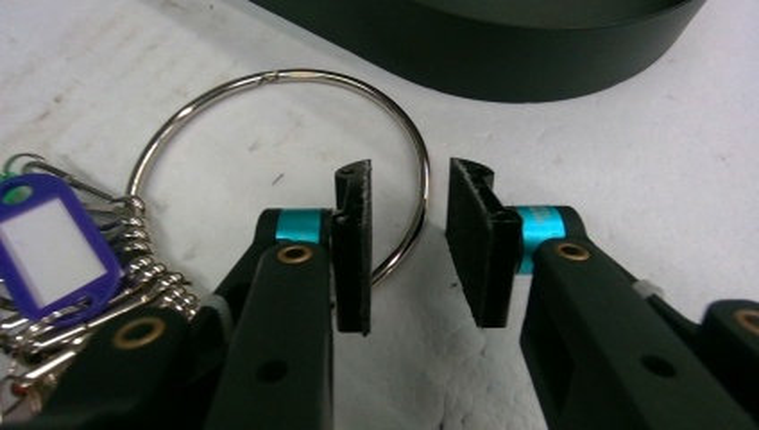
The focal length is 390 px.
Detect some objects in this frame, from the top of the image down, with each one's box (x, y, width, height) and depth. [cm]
1. black pan: [252, 0, 453, 102]; 10.9 cm
2. purple key tag: [0, 174, 122, 152]; 9.5 cm

